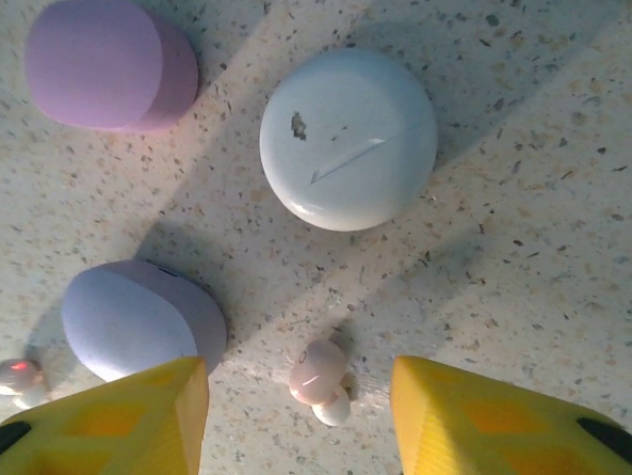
Operator: I want a half-size crop that includes the lavender case at x=140, y=318. Which half do I discard, right or left? Return JSON.
Robot: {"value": "right"}
Operator: Should the camera pan left to bring the lavender case at x=140, y=318 to the centre of the shot? Return JSON.
Robot: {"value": "yes"}
